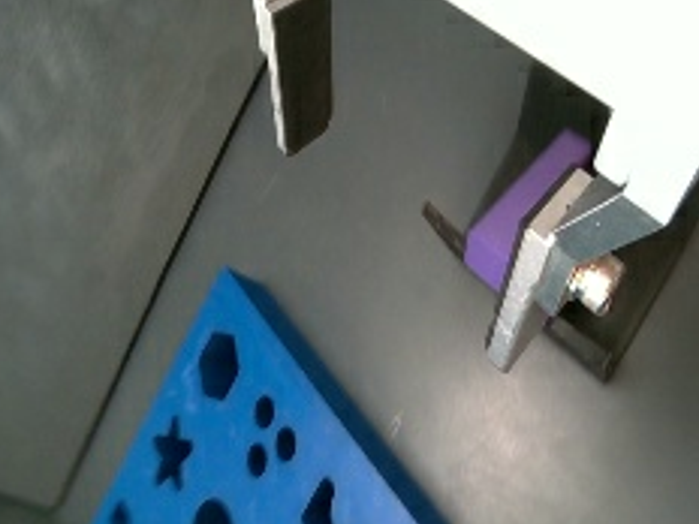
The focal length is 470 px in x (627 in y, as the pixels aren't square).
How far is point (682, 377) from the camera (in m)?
0.276
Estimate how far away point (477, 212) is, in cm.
33.9
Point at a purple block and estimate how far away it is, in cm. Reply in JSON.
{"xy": [492, 242], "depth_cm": 25.6}
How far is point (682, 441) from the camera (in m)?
0.271
